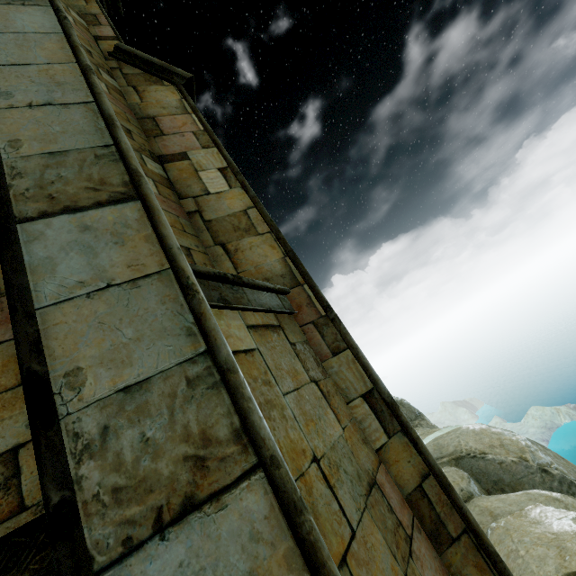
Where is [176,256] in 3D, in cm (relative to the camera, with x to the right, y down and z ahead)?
(-62, -18, 161)

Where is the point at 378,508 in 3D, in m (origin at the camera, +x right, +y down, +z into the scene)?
(0.62, 1.52, 1.98)

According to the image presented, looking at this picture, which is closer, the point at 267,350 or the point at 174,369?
the point at 174,369

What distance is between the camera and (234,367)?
1.37 metres

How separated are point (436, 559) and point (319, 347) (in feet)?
5.88

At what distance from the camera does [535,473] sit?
18.7 feet

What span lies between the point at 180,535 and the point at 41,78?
3143 mm

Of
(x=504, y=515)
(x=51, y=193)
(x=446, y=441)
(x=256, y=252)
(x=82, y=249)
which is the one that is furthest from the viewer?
(x=446, y=441)

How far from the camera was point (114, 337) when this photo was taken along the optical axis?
136cm

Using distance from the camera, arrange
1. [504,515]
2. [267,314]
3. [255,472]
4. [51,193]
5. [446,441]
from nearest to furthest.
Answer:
[255,472], [51,193], [267,314], [504,515], [446,441]

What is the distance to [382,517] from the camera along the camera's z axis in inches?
77.0

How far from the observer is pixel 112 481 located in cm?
109

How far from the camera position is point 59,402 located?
1.18m

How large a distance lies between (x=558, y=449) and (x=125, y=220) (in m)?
73.6

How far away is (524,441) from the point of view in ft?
21.1

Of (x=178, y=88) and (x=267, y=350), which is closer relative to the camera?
(x=267, y=350)

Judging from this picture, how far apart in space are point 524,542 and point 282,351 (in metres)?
3.47

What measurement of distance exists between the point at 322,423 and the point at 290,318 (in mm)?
1083

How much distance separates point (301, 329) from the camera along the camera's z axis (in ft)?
9.66

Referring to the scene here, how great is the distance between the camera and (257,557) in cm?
106

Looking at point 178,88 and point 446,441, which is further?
point 446,441

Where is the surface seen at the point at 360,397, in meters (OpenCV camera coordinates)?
(0.68, 1.03, 2.71)

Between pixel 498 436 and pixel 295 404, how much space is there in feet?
23.9
